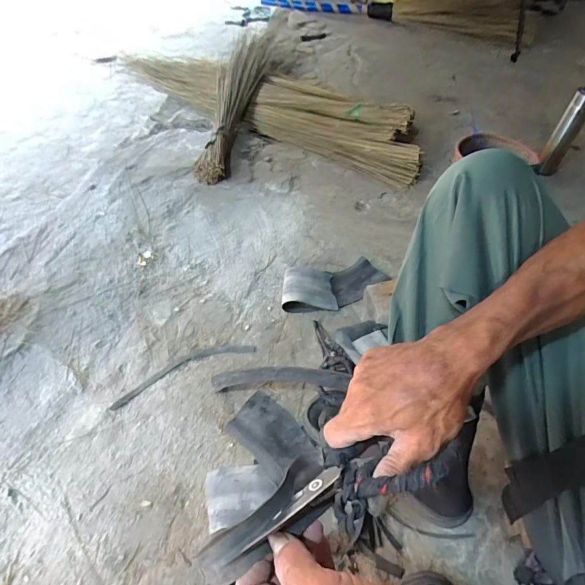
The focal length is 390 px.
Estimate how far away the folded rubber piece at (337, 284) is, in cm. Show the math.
Endpoints: (281, 294), (389, 278)
True span ≈ 23.8 cm
Span in the image = sqrt((389 - 281)^2 + (294 - 278)^2) = 109 px
Depth = focal length * true span / span in the image = 390 * 23.8 / 109 = 85.2 cm
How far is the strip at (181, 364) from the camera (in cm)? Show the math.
Endpoints: (108, 408), (254, 346)
True span ≈ 29.8 cm
Span in the image = sqrt((254 - 108)^2 + (408 - 346)^2) = 159 px
Depth = focal length * true span / span in the image = 390 * 29.8 / 159 = 73.1 cm
